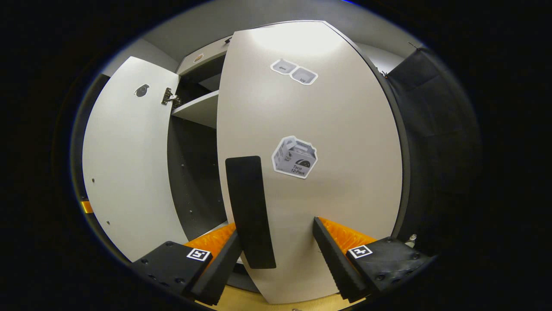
depth of point <259, 250>
(in millimetres) Digits only.
108
distance camera point <283, 201>
(in millimetres) Digits only.
144
What's the camera's distance to point <239, 165> (millimetres)? Digits only.
111
